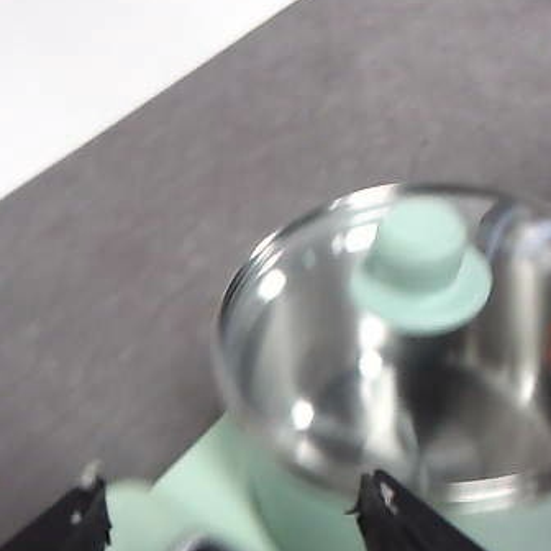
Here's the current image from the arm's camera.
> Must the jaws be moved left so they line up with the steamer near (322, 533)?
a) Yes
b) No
b
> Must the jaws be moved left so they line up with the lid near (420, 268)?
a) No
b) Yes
a
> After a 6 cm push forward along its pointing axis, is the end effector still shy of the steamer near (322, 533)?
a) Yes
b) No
a
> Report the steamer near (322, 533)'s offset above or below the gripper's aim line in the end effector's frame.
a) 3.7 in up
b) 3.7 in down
b
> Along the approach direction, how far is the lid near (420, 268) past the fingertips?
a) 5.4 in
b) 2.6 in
a
